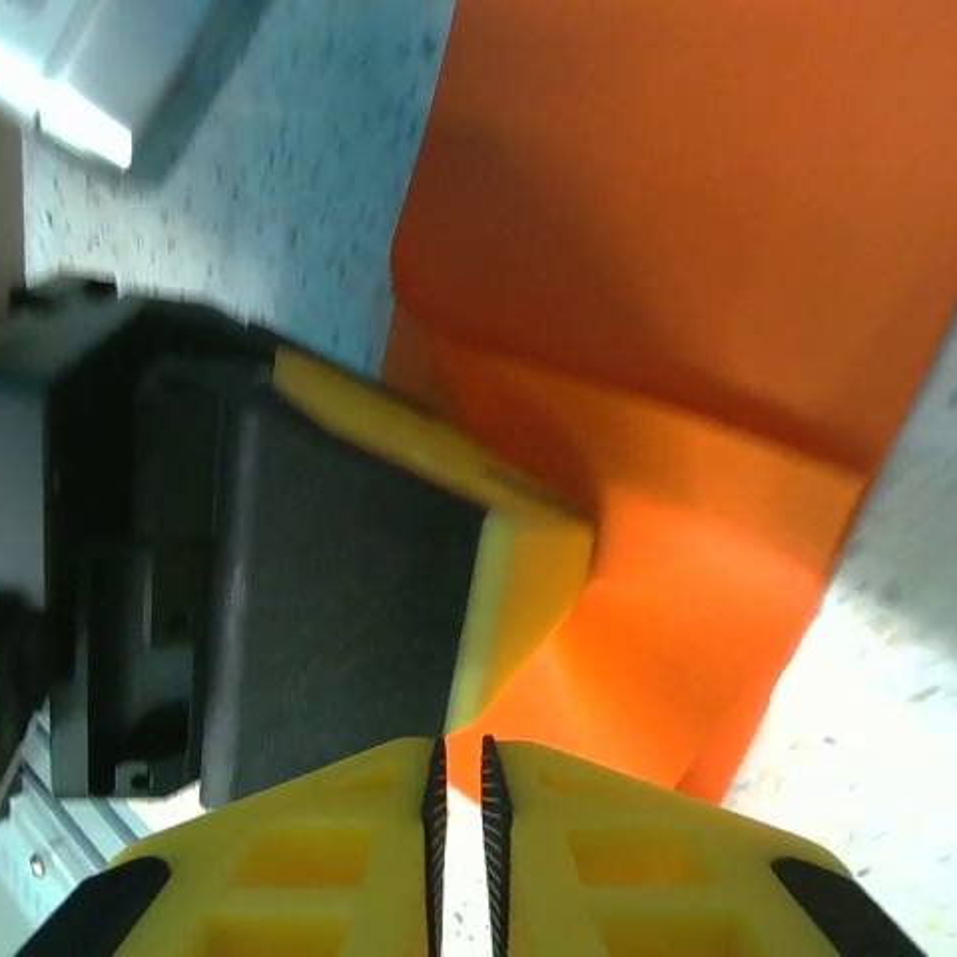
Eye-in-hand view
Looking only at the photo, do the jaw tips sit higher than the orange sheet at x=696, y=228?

no

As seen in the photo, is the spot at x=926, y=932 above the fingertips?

no

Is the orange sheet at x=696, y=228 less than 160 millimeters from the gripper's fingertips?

yes

